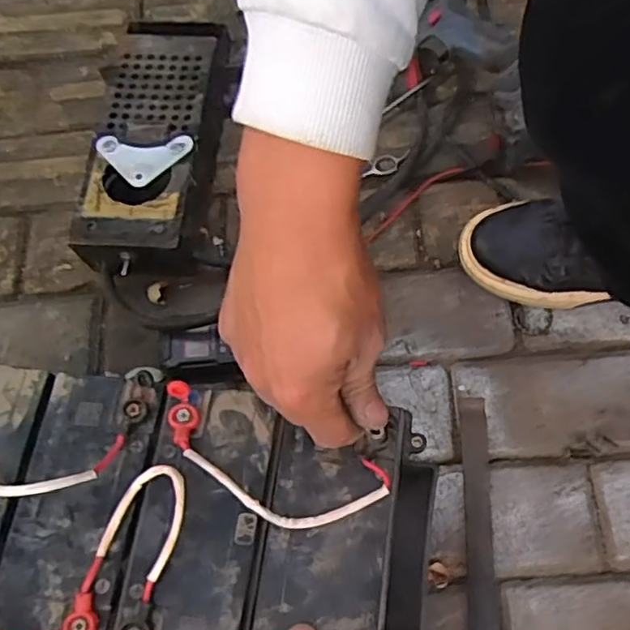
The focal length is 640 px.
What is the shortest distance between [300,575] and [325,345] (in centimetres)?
14.7

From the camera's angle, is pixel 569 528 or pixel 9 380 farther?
pixel 569 528

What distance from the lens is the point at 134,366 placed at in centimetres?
63.3

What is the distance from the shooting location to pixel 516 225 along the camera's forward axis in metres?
0.588

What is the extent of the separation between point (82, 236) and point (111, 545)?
32.9cm

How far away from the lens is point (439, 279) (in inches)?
24.96

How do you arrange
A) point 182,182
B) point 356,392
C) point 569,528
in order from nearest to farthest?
point 356,392
point 569,528
point 182,182

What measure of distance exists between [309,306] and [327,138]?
7.6cm

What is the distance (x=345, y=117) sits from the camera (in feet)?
0.934

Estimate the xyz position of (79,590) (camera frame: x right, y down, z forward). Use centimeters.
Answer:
(-13.4, 15.9, 37.0)

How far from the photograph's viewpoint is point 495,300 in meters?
0.612

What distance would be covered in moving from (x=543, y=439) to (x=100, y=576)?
379mm

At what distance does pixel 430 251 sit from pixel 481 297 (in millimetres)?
71

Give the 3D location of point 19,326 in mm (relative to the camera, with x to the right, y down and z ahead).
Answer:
(-280, 15, 655)

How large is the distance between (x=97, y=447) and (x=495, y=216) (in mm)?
403

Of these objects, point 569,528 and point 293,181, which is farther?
point 569,528

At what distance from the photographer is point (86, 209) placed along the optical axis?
0.637 metres

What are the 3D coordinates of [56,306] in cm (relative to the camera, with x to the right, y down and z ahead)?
(-24.8, -0.4, 66.2)

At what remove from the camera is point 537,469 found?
538 millimetres

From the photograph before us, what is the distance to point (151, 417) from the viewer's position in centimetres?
42.1

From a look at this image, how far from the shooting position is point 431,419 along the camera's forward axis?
572 millimetres

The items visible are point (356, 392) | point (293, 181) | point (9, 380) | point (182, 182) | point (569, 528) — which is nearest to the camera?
point (293, 181)

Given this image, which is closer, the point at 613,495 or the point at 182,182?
the point at 613,495
